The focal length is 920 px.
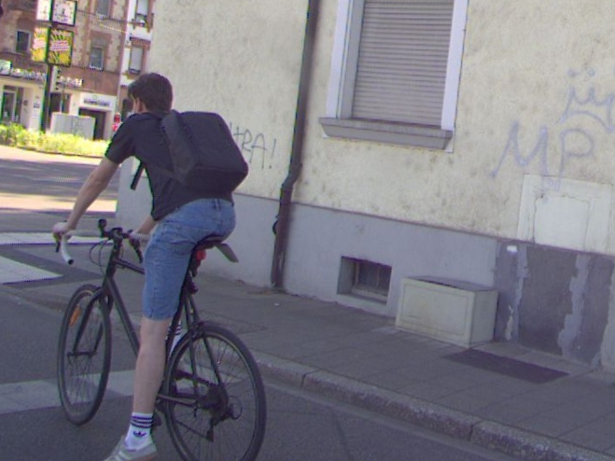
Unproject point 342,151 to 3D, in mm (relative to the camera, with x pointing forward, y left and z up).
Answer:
(8903, -357, 720)

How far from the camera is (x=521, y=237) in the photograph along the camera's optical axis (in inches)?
297

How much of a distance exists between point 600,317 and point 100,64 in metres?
66.1

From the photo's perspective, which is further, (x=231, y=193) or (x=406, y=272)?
(x=406, y=272)

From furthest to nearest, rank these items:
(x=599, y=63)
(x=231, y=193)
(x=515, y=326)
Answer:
(x=515, y=326) > (x=599, y=63) > (x=231, y=193)

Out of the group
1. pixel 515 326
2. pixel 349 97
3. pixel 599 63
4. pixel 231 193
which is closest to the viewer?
pixel 231 193

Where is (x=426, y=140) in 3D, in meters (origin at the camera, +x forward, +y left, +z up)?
(8.09, -1.06, 0.76)

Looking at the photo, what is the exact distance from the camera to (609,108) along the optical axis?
22.9 feet

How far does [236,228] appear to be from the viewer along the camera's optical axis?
4.47 m

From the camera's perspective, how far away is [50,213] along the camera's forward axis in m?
15.3

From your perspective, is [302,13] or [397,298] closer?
[397,298]

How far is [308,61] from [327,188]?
1207 millimetres

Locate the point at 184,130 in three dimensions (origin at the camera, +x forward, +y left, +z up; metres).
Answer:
(4.31, 0.53, 0.43)

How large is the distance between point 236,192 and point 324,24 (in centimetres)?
515

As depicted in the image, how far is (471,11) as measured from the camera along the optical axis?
7.90 m

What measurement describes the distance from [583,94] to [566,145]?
43 cm

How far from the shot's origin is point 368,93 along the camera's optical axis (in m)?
8.90

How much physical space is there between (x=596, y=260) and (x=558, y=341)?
2.30 ft

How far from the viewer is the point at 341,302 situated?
346 inches

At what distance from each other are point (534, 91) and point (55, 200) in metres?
12.7

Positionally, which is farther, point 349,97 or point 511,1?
point 349,97

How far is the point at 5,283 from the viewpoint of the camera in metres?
9.17

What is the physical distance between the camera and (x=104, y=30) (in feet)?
226
